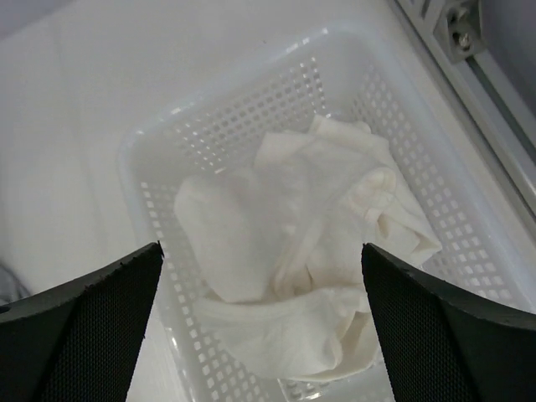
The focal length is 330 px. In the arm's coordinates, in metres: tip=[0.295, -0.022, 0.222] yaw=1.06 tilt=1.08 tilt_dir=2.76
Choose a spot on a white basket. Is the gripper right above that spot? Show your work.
White basket: pixel (339, 73)
Going straight down, the gripper lands at: (290, 255)
Gap right in the picture: about 0.040 m
Gap up in the picture: about 0.178 m
Picture right, in the arm's axes = (cos(yaw), sin(yaw)) = (cos(1.06), sin(1.06)) = (0.489, 0.872)
Picture up, in the arm's axes = (-sin(yaw), cos(yaw)) = (-0.872, 0.489)
Move = gap right * picture right + gap up * picture up = 0.040 * (0.489, 0.872) + 0.178 * (-0.872, 0.489) = (-0.136, 0.122) m
Goal = tip + move = (0.295, -0.022) + (-0.136, 0.122) = (0.159, 0.100) m
Distance to move = sqrt((-0.136)^2 + 0.122^2) = 0.183 m
Lined up (within 0.02 m)? 0.183 >= 0.02, so no
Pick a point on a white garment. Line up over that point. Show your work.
White garment: pixel (278, 228)
Going straight down, the gripper lands at: (290, 255)
Gap right in the picture: about -0.008 m
Gap up in the picture: about 0.021 m
Picture right, in the arm's axes = (cos(yaw), sin(yaw)) = (cos(1.06), sin(1.06)) = (0.489, 0.872)
Picture up, in the arm's axes = (-sin(yaw), cos(yaw)) = (-0.872, 0.489)
Move = gap right * picture right + gap up * picture up = -0.008 * (0.489, 0.872) + 0.021 * (-0.872, 0.489) = (-0.022, 0.003) m
Goal = tip + move = (0.295, -0.022) + (-0.022, 0.003) = (0.273, -0.019) m
Distance to move = sqrt((-0.022)^2 + 0.003^2) = 0.022 m
Lined up before the move (within 0.02 m)? 0.022 >= 0.02, so no
